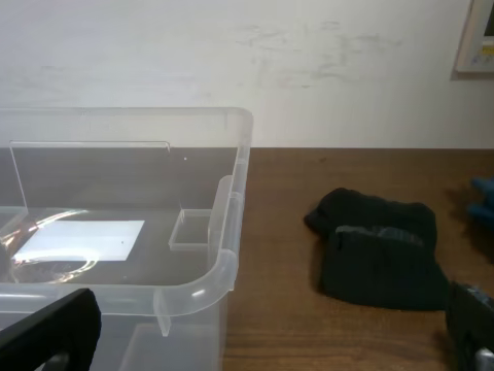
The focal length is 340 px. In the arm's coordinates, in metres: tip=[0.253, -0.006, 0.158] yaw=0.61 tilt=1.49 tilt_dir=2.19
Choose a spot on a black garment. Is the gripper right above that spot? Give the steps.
Black garment: at (382, 272)
Spot straight below the gripper: below the picture
Gap right in the picture ≈ 0.114 m
Gap up in the picture ≈ 0.165 m
Picture right, in the arm's axes = (cos(yaw), sin(yaw)) = (cos(0.61), sin(0.61)) = (0.820, 0.573)
Picture up, in the arm's axes = (-sin(yaw), cos(yaw)) = (-0.573, 0.820)
Move = gap right * picture right + gap up * picture up = 0.114 * (0.820, 0.573) + 0.165 * (-0.573, 0.820) = (-0.001, 0.201) m
Target = tip + move = (0.253, -0.006) + (-0.001, 0.201) = (0.252, 0.195) m
Length of the move = sqrt((-0.001)^2 + 0.201^2) = 0.201 m
Lined up (within 0.02 m)? 0.201 >= 0.02, so no
